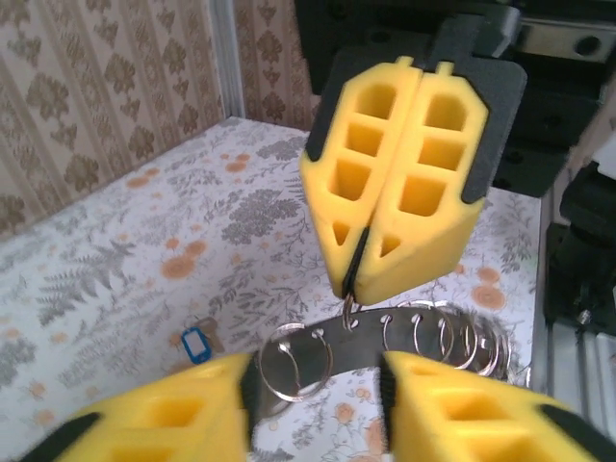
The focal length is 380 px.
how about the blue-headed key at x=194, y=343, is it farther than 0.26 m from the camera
Yep

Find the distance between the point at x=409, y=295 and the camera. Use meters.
0.46 m

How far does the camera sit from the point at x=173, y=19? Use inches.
30 in

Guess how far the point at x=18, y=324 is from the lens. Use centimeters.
43 cm

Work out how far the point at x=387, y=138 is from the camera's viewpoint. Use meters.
0.10 m

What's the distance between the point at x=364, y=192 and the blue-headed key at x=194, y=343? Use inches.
14 in

